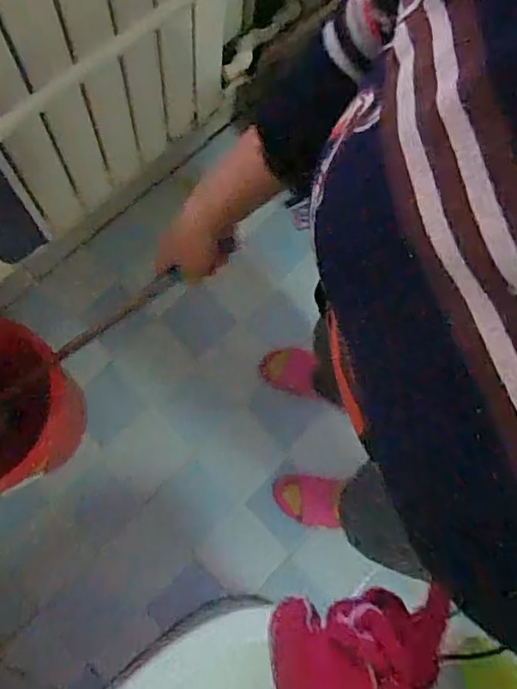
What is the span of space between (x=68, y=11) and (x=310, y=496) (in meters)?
1.149

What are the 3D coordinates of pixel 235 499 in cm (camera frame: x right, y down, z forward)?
(-6.4, 36.0, 142.9)

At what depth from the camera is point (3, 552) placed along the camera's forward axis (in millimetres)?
1329

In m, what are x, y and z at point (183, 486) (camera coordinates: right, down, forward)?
(-0.194, 0.336, 1.440)

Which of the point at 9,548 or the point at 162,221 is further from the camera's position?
the point at 162,221

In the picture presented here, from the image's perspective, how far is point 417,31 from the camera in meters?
0.220

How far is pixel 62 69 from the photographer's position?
690 millimetres

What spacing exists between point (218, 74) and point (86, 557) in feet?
3.962

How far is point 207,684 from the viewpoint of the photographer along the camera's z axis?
3.829 feet

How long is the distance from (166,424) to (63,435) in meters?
0.268

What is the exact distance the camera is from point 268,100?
1494mm

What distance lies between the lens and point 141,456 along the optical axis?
56.06 inches

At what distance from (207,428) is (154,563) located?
333 mm

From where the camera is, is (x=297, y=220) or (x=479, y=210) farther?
(x=297, y=220)

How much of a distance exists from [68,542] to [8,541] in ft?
0.449

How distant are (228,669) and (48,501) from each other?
55.8 cm

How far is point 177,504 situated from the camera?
144.1 centimetres

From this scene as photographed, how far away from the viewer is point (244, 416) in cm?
144.2

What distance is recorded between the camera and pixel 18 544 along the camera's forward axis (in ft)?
4.425

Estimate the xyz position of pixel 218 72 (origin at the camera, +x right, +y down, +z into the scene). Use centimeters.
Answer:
(-10.1, -67.9, 130.2)

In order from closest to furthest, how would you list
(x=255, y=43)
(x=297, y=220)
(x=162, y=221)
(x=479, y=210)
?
(x=479, y=210) → (x=297, y=220) → (x=255, y=43) → (x=162, y=221)

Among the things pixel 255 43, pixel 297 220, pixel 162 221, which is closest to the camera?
pixel 297 220

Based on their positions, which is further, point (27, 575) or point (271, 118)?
point (271, 118)
